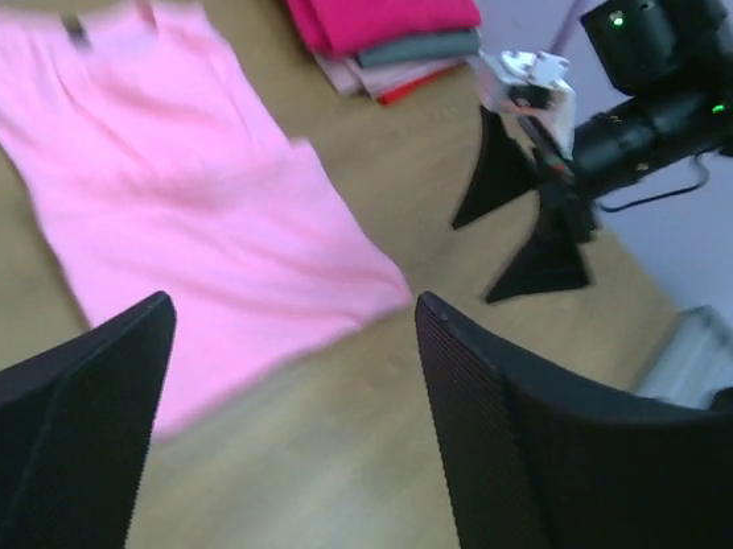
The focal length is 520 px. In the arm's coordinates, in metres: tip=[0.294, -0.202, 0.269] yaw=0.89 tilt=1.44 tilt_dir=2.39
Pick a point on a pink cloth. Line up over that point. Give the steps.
Pink cloth: pixel (168, 185)
Spot straight below the gripper: (134, 448)
Error right in the picture: about -0.008 m (as if seen from straight overhead; perspective puts the point's pixel right of the landing spot)
Error up in the picture: about 0.225 m
Picture right, in the arm's axes = (cos(yaw), sin(yaw)) = (cos(0.89), sin(0.89)) = (0.629, 0.777)
Picture up, in the arm's axes = (-sin(yaw), cos(yaw)) = (-0.777, 0.629)
Move = error right * picture right + error up * picture up = -0.008 * (0.629, 0.777) + 0.225 * (-0.777, 0.629) = (-0.180, 0.135) m
Target = tip + move = (0.294, -0.202) + (-0.180, 0.135) = (0.114, -0.067) m
Distance to move = sqrt((-0.180)^2 + 0.135^2) = 0.225 m
Lined up to begin with (within 0.02 m)? 0.225 >= 0.02, so no
